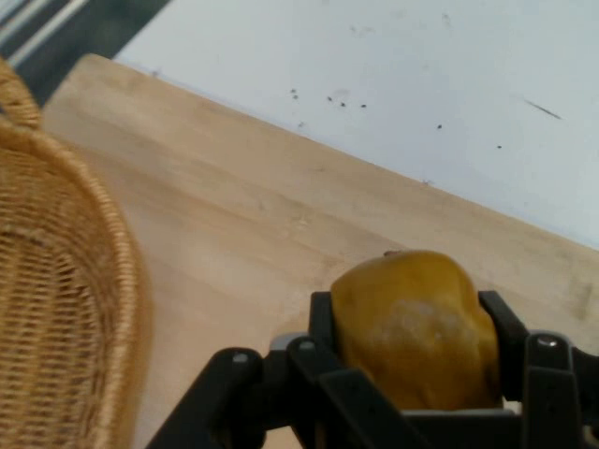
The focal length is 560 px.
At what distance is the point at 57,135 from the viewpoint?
0.398 meters

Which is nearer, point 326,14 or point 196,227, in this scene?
point 196,227

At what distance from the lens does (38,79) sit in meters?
0.461

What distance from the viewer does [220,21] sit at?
1.505 ft

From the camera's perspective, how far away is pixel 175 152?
1.282ft

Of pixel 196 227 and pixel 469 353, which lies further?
pixel 196 227

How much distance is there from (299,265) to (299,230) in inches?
0.93

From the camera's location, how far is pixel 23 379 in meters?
0.324

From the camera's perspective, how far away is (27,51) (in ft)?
1.577

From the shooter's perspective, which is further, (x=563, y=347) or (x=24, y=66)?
(x=24, y=66)

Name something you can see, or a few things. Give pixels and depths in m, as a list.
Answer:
- wicker basket [56, 282]: 0.347 m
- yellow-brown round fruit [412, 327]: 0.145 m
- wooden cutting board [235, 215]: 0.370 m

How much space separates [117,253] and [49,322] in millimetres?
97

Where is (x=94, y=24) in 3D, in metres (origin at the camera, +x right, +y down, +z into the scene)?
(-0.178, -0.174, 0.498)

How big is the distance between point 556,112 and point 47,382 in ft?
1.220

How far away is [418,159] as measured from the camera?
1.292 feet

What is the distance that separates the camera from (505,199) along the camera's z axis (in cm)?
37.7

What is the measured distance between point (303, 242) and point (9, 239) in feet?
0.604

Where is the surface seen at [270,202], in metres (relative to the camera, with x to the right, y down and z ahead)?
(-0.020, -0.014, 0.373)
